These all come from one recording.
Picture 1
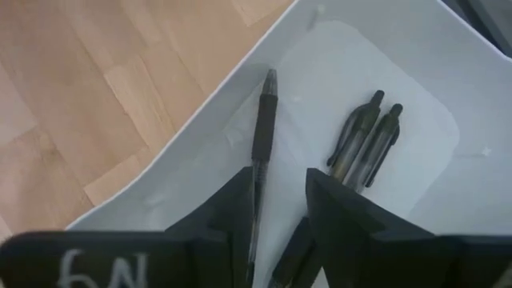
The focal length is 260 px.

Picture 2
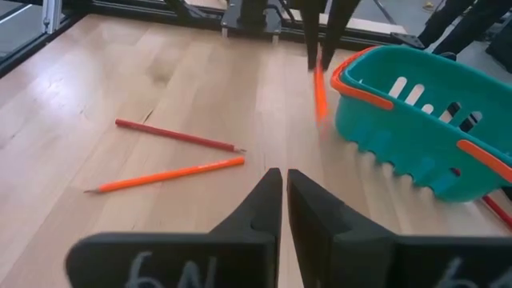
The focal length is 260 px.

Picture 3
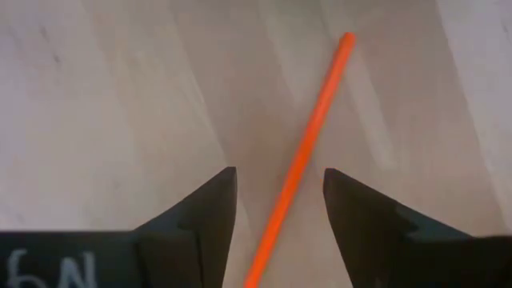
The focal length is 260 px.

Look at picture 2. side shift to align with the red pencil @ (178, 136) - Left by 4.4 inches
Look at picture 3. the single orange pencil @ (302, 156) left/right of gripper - Right
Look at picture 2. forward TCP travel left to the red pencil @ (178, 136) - 8.7 inches
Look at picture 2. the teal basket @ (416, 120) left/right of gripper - Right
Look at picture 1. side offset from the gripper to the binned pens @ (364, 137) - Right by 2.1 inches
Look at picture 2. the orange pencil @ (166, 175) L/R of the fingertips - Left
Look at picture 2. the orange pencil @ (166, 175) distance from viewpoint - 11.5 inches
